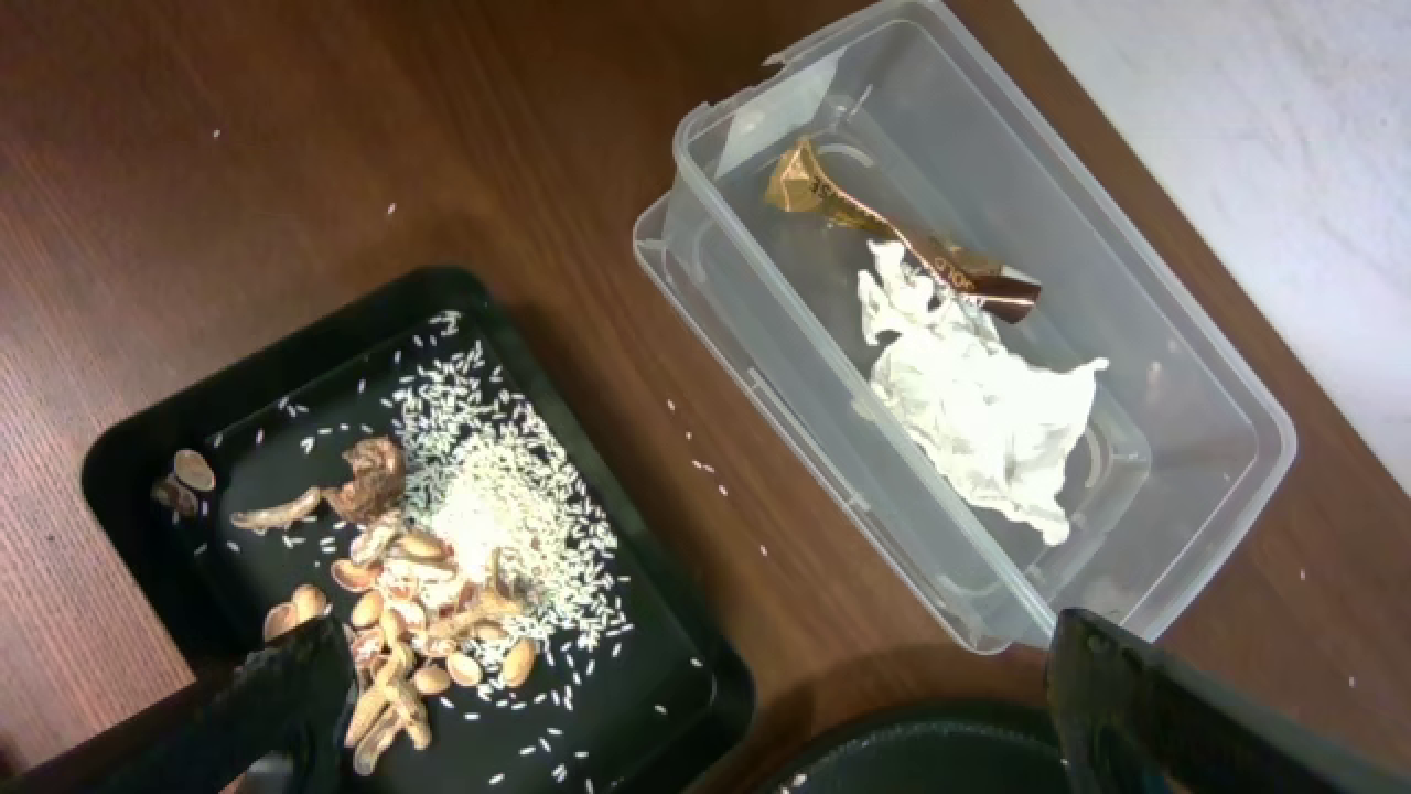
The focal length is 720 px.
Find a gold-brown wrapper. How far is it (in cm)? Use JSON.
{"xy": [801, 190], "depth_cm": 42.5}
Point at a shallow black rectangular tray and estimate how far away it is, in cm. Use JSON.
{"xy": [212, 587], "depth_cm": 32.6}
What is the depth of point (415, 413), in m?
0.364
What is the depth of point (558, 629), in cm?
35.4
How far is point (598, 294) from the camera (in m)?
0.406
